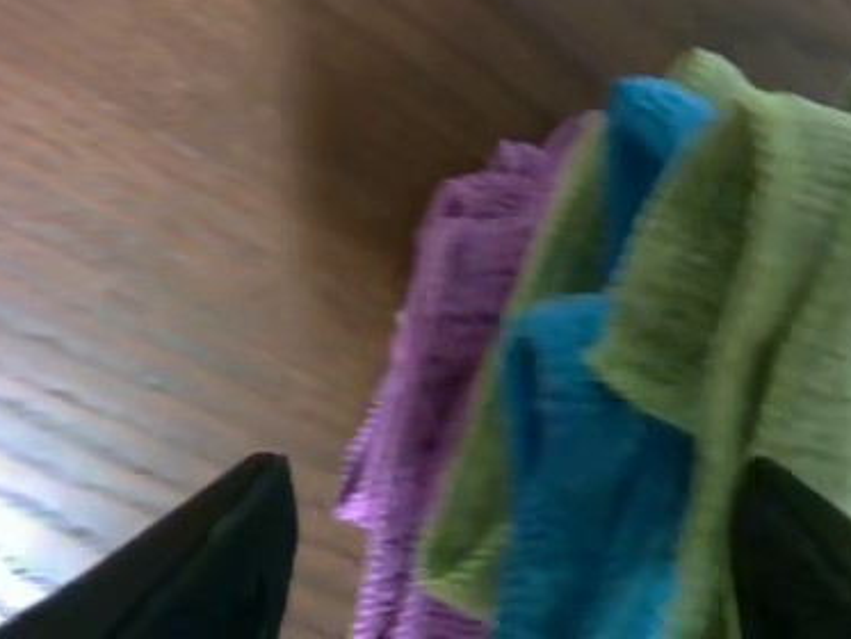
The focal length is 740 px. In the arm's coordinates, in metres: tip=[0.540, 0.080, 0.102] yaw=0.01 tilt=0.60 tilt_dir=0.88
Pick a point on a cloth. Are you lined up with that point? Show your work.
Cloth: pixel (487, 206)
Going straight down, the gripper lands at: (332, 355)
Offset right in the image ≈ 0.028 m
Offset up in the image ≈ 0.039 m
Image right, in the arm's axes = (cos(yaw), sin(yaw)) = (cos(0.01), sin(0.01)) = (1.000, 0.010)
Image up, in the arm's axes = (-sin(yaw), cos(yaw)) = (-0.010, 1.000)
Move = offset right × image right + offset up × image up = 0.028 × (1.000, 0.010) + 0.039 × (-0.010, 1.000) = (0.028, 0.039) m
New position = tip + move = (0.540, 0.080) + (0.028, 0.039) = (0.568, 0.119) m
Length of the move = √(0.028² + 0.039²) = 0.048 m
Lined up (within 0.02 m)? 0.048 ≥ 0.02, so no
